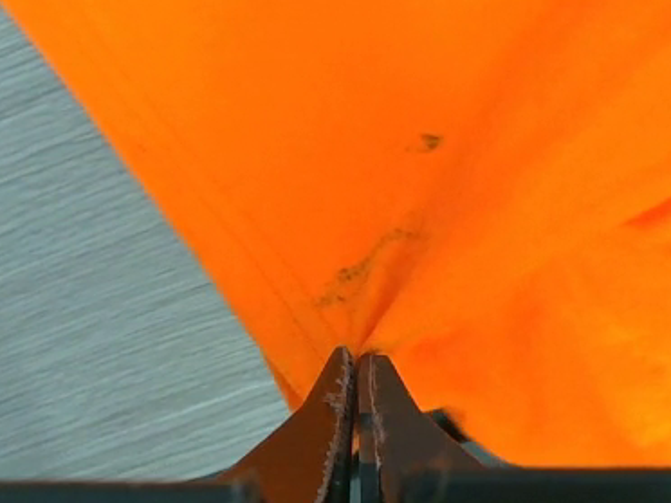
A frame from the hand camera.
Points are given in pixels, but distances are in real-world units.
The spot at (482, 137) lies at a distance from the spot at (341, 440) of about 18.3 cm.
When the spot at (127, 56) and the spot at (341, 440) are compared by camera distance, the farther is the spot at (127, 56).
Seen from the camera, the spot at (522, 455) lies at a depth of 27.1 cm.
